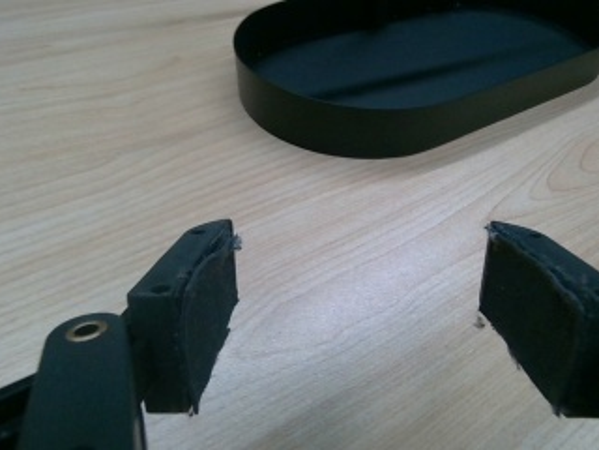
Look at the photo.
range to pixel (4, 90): 9.9 in
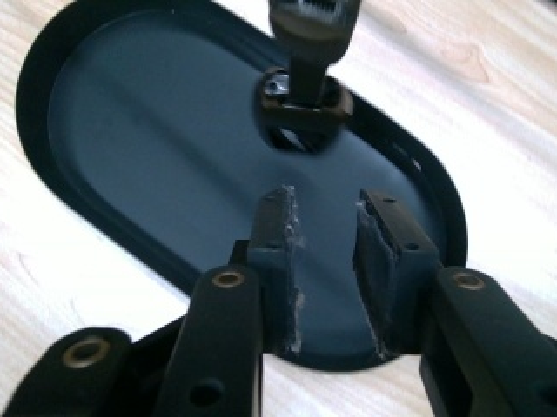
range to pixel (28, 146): 10.1 in
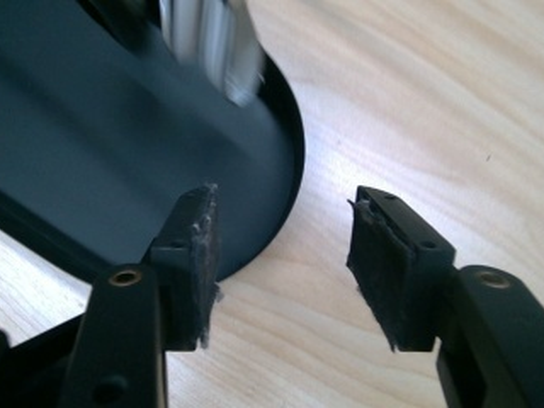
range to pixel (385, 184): 9.0 in
